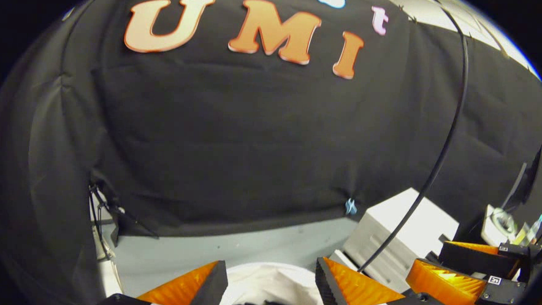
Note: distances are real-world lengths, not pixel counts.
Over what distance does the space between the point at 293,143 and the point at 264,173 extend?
0.21 m

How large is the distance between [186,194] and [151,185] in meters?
0.18

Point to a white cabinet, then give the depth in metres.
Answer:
[406, 231], 0.540 metres

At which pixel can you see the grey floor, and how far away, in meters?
(223,249), 0.921 meters

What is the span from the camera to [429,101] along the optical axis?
0.84 metres

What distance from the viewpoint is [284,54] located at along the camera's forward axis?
68.7cm

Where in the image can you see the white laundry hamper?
[303, 289]

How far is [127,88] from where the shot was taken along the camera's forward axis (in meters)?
0.53

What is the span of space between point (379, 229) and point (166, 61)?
39.70 inches

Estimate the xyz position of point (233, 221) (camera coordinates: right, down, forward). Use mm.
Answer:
(-218, 449, 1061)

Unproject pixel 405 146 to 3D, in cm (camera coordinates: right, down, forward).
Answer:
(79.9, -7.0, 97.6)

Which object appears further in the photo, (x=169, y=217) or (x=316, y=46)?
(x=169, y=217)

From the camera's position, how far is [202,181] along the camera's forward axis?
2.813 ft

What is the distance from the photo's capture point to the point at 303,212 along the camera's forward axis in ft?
3.88

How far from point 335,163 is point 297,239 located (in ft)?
1.88

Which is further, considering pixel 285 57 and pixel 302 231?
pixel 302 231

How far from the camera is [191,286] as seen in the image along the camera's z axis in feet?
0.30

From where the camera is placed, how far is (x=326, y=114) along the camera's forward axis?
0.86 metres

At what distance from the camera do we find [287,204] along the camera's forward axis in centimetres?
110.5
